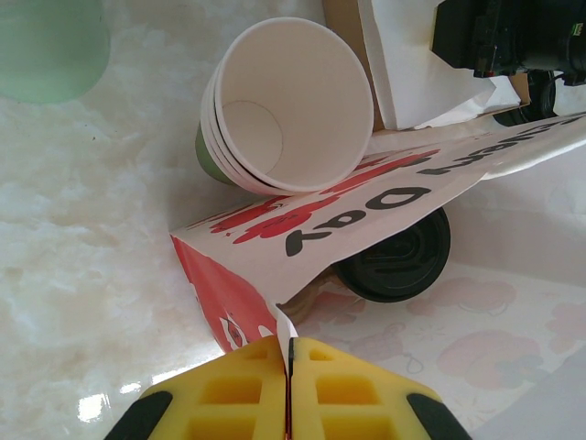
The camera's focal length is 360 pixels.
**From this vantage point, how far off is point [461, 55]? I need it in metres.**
0.284 m or so.

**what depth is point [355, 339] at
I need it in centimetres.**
About 24.4 cm from the camera.

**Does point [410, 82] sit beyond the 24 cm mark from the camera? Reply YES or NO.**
YES

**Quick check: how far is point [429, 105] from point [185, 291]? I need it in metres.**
Looks like 0.285 m.

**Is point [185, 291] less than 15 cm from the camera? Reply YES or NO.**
NO

